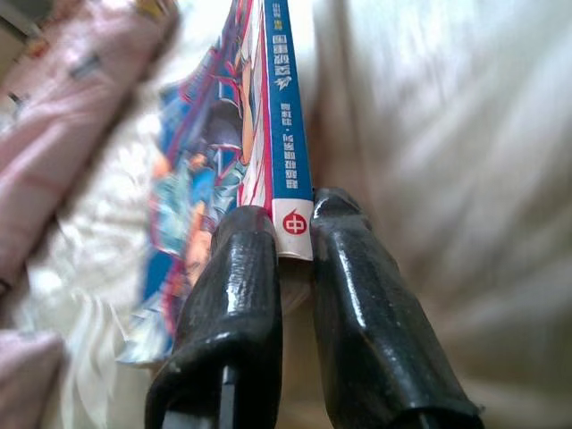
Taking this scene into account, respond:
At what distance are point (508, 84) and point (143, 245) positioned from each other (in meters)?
0.22

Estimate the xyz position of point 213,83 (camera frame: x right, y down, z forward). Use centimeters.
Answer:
(-4.5, -8.3, 23.0)

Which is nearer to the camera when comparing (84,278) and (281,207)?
(281,207)

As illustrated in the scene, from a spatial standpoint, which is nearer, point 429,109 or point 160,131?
point 429,109

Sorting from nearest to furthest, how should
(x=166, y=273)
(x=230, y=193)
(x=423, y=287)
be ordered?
(x=423, y=287), (x=230, y=193), (x=166, y=273)

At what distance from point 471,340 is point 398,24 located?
0.15 meters

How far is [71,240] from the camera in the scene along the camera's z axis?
1.022ft

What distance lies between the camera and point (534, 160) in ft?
0.38

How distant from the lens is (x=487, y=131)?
0.413 feet

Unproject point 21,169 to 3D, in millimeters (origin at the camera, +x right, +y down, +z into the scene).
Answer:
(-251, -41, 342)

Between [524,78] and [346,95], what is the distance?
7.4 centimetres

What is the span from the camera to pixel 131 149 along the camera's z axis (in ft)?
1.09

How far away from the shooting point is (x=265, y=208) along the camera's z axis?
92 millimetres

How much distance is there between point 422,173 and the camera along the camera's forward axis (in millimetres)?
135

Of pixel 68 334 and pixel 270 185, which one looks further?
pixel 68 334

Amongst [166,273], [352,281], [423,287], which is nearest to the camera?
[352,281]

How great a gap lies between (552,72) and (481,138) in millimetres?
30

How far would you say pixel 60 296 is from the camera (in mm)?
272

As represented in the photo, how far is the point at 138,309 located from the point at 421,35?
20.7cm

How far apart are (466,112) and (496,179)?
1.17 inches

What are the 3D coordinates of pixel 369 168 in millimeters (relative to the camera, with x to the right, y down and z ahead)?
(36, -18, 149)

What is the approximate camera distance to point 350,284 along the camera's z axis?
0.201 feet

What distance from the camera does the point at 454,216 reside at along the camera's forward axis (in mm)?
124
